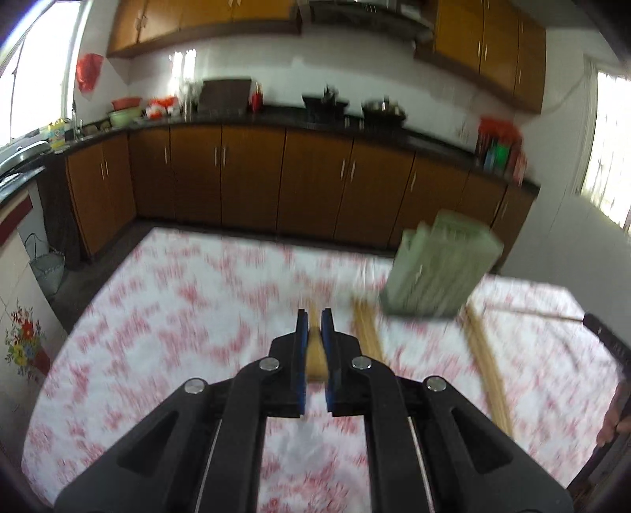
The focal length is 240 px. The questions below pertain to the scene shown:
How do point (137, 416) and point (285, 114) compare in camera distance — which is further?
point (285, 114)

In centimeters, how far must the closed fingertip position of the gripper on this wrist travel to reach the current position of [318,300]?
20.2

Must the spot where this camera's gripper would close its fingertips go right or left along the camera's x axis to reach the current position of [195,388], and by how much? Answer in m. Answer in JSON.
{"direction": "left", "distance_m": 0.034}

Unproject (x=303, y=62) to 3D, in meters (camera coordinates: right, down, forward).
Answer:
(-0.075, -1.443, 1.371)

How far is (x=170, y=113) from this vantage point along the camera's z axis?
1.453m

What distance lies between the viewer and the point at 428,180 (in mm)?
1319

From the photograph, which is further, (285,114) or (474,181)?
(285,114)

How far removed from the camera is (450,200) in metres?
1.374

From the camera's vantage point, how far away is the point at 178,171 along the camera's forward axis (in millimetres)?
1315

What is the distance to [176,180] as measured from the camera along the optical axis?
135.1cm

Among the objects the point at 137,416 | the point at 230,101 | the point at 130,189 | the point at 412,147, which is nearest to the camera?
the point at 137,416

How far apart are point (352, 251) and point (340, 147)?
26.55 inches

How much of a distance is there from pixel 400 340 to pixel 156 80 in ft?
8.130

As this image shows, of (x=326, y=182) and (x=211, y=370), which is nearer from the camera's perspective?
(x=211, y=370)

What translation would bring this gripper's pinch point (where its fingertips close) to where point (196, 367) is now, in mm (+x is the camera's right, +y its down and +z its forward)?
(-123, 81, 85)

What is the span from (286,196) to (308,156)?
27.9 cm

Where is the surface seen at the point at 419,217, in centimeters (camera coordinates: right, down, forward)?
(68.6, -26.1, 146.6)

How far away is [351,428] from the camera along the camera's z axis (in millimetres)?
190

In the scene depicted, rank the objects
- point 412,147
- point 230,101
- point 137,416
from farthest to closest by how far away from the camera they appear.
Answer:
point 230,101 → point 412,147 → point 137,416

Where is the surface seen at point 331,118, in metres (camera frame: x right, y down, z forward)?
(0.112, -0.873, 1.344)

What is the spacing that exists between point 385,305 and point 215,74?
6.739ft

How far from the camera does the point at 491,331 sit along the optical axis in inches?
12.50

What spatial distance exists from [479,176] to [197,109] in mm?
2112

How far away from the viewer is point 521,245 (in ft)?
4.710

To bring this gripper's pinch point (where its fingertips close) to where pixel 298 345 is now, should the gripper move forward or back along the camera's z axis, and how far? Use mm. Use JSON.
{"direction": "back", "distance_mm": 46}

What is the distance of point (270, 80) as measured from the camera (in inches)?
57.15

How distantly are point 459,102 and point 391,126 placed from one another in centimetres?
82.2
